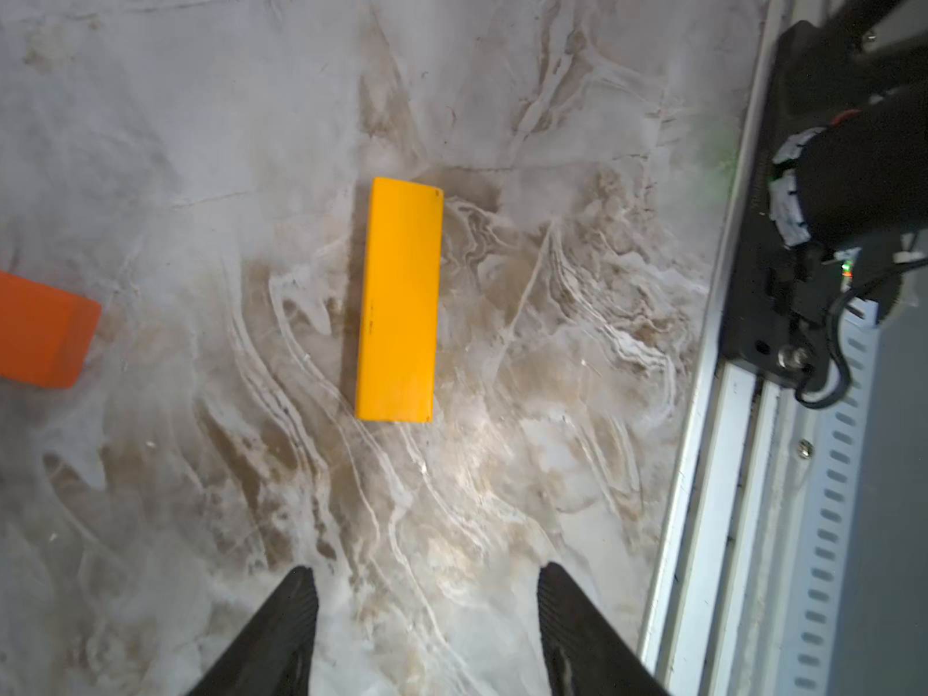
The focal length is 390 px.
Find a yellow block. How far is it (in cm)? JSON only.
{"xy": [406, 207], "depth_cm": 15.6}
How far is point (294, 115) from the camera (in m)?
0.16
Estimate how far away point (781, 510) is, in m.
0.22
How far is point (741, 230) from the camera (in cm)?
21.9
